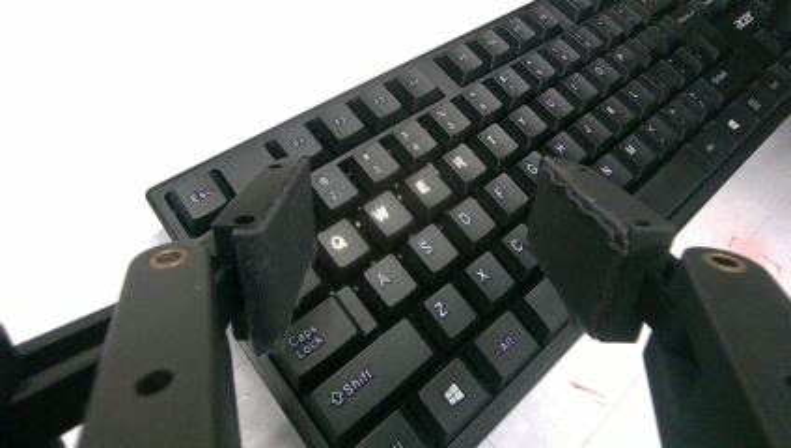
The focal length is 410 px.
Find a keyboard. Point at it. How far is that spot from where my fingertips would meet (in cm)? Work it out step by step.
Where the fingertips would meet: pixel (413, 206), depth ≈ 10.8 cm
Keyboard: pixel (609, 84), depth ≈ 18.7 cm
Ahead = object depth − fingertip depth = 18.7 − 10.8 = 7.9 cm
Right of the fingertips ≈ 9.4 cm
Down from the fingertips ≈ -6.0 cm
Distance = √(ahead² + right² + down²) = √(7.9² + 9.4² + (-6.0)²) = 13.7 cm
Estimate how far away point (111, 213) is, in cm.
14.4
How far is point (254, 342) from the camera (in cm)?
8.2
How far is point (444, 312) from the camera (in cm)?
12.9
